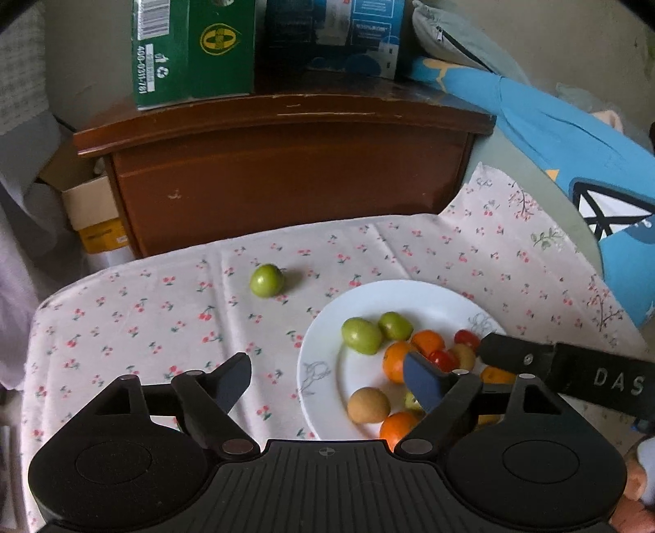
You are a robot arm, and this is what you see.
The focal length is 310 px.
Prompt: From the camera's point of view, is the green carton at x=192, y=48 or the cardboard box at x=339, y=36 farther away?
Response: the cardboard box

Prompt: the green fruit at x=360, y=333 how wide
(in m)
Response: 0.035 metres

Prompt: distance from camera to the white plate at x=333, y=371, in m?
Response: 0.233 metres

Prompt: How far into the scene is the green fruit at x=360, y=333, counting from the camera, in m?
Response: 0.240 metres

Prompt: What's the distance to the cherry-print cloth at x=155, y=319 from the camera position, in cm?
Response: 25.9 centimetres

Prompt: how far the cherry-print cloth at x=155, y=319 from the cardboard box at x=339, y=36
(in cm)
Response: 49.5 centimetres

